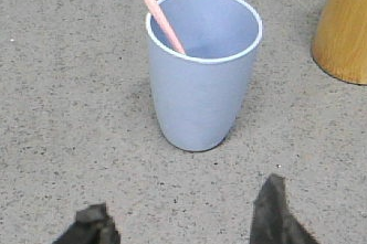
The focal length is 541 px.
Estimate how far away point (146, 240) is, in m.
0.367
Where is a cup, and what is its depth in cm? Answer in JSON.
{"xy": [202, 67], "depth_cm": 33.9}
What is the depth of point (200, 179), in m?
0.405
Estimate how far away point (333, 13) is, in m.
0.464
